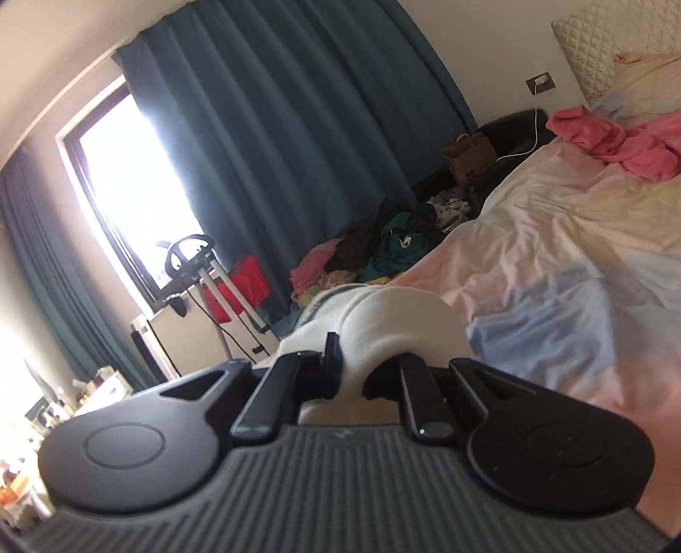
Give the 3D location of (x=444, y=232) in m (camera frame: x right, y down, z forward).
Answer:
(0.413, -0.142, 1.286)

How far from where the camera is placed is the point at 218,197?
1612 millimetres

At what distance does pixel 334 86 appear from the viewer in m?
1.619

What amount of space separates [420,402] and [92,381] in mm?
2222

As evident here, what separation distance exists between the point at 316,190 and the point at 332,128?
367mm

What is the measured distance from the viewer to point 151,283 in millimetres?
1810

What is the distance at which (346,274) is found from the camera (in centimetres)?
138.7

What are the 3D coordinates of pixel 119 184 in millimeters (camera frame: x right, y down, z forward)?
(-1461, -524, 1610)

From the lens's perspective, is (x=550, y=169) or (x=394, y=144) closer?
(x=550, y=169)

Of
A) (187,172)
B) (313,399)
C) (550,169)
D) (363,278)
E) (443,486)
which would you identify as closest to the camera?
(443,486)

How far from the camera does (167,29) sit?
4.217ft

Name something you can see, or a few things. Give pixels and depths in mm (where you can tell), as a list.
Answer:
- pink towel (617, 141)
- teal curtain (298, 149): 1666 mm

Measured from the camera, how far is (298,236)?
1763 mm

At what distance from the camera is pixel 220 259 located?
1.540 m

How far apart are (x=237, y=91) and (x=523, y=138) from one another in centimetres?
156.5

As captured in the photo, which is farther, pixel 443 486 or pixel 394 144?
pixel 394 144

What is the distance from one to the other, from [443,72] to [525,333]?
196.8 centimetres

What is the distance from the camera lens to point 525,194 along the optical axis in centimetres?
69.8
